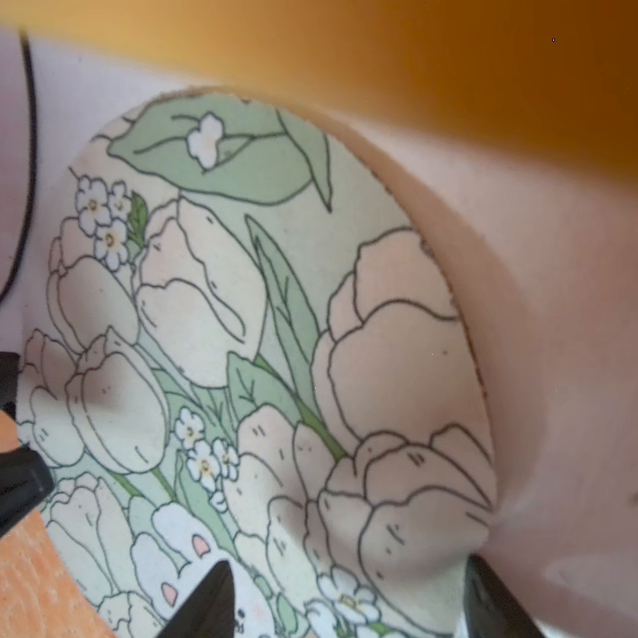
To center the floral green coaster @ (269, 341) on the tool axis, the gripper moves 0.024 m to the left and 0.044 m up.
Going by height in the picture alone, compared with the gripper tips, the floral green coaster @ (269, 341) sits higher.
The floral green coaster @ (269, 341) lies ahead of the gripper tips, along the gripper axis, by 0.032 m.
